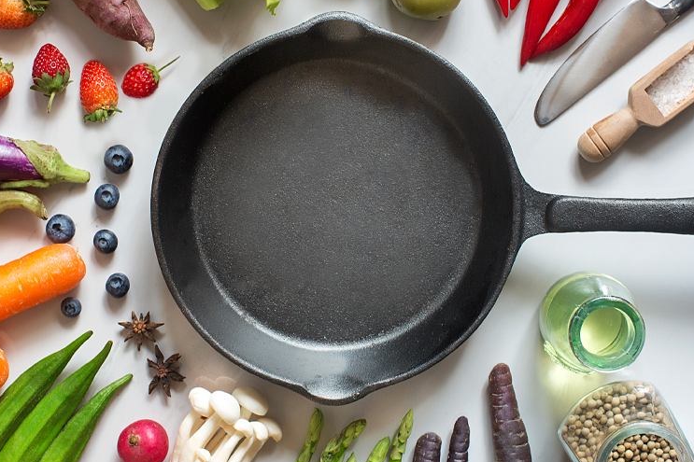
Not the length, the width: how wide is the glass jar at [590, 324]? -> 5.4 centimetres or so.
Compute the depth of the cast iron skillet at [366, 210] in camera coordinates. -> About 40.7 centimetres.
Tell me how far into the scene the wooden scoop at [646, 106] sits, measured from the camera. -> The wooden scoop at [646, 106] sits about 37.9 centimetres away.
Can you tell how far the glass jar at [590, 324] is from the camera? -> The glass jar at [590, 324] sits about 38.1 centimetres away.
